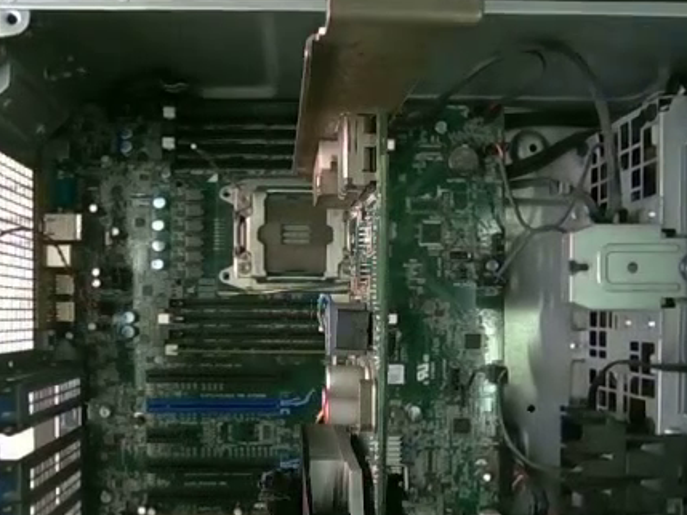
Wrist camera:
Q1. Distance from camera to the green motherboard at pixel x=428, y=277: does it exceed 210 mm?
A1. Yes.

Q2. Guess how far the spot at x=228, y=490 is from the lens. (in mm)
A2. 411 mm.

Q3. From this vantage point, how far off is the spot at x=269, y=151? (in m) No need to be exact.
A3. 0.43 m.

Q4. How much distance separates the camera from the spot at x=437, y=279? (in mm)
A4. 437 mm.

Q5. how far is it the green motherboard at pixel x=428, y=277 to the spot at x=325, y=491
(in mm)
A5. 323 mm.

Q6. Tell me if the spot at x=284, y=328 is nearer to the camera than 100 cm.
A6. Yes.

